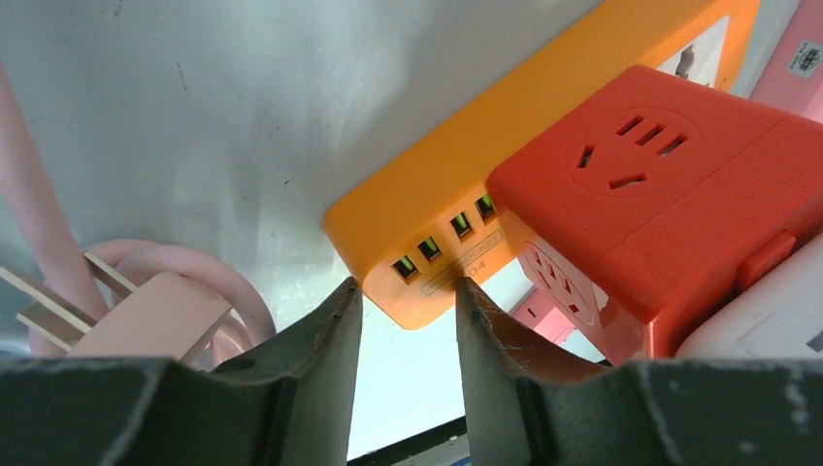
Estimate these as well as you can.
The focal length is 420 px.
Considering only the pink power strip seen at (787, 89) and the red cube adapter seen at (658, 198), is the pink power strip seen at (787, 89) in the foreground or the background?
The background.
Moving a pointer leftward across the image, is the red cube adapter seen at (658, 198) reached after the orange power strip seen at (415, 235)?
No.
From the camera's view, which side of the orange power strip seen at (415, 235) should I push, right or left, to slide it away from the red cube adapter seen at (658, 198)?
Right.
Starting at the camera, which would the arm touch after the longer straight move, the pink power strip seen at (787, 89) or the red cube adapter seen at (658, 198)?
The pink power strip.
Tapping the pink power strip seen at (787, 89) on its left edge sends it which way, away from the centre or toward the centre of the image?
Away from the centre.
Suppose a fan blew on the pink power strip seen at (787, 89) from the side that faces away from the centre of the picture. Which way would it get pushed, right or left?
Left.
